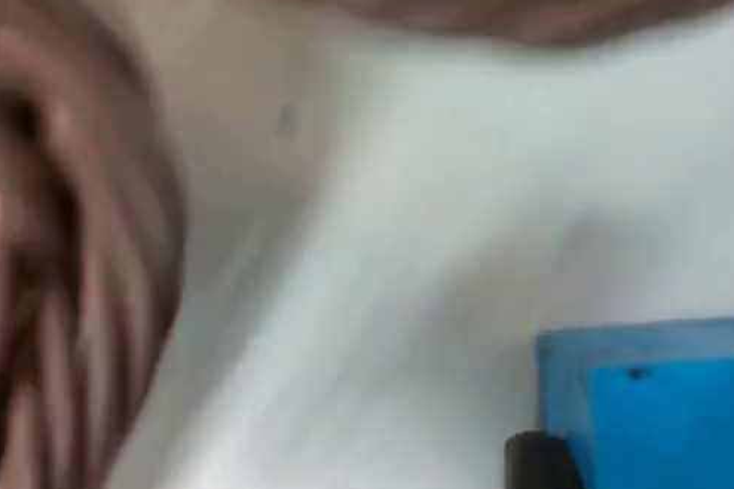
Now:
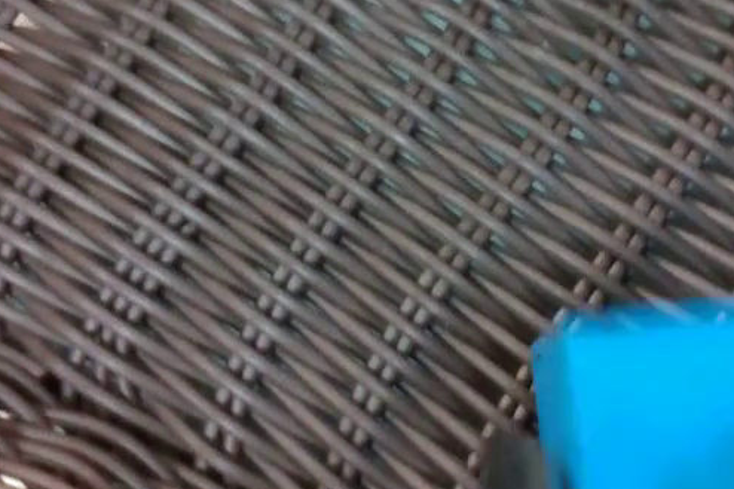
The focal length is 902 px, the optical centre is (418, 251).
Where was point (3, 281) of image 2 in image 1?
out of view
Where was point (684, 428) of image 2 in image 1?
out of view
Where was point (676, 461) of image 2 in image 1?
out of view
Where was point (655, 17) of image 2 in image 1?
out of view
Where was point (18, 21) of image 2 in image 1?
out of view
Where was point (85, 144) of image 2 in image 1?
out of view
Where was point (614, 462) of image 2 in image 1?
out of view
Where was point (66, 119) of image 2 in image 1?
out of view
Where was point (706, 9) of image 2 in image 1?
out of view
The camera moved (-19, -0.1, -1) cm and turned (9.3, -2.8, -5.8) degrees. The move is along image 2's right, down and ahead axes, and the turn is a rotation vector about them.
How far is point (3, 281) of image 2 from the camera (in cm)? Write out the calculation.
Same point in image 1: out of view, so can't triangulate
Depth by eye: about 15.5 cm
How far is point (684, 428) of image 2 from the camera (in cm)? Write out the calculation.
Same point in image 1: out of view, so can't triangulate
Depth by eye: about 9.1 cm
